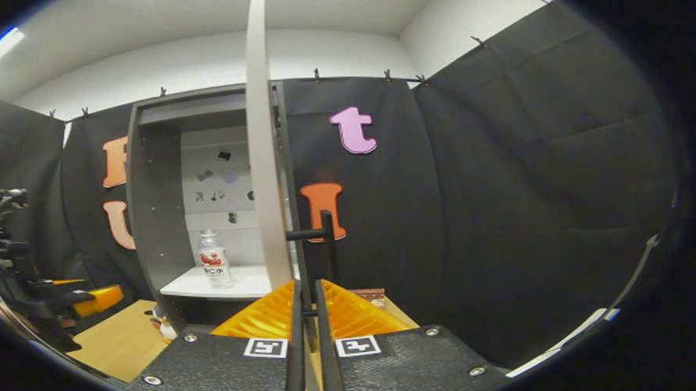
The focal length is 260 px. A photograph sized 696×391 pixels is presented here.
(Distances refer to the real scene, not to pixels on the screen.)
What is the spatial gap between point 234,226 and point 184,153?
0.191 meters

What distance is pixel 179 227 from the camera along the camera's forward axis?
1.176 ft

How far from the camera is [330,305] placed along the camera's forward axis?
10.7 cm

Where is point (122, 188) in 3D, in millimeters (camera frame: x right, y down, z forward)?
(-617, -14, 478)

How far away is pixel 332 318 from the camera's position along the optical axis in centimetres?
9.5

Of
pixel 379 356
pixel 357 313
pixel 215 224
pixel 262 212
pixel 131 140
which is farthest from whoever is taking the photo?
pixel 215 224

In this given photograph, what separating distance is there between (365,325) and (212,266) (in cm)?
26.1

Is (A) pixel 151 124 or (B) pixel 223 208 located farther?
(B) pixel 223 208

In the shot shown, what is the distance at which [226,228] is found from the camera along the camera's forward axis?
41.7 centimetres

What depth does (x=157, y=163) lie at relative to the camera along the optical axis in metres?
0.297

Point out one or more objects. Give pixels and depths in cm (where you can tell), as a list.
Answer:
- door handle (328, 244)
- bottle (213, 260): 27.0 cm

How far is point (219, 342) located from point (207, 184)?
0.422m

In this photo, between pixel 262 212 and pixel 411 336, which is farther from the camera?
pixel 262 212

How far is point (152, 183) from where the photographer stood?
0.280m

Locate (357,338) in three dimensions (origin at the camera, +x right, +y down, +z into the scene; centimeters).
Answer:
(0.6, 5.4, 7.0)

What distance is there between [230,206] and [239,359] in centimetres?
41.5

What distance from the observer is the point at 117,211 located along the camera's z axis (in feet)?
1.504

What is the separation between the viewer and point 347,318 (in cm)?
9.4
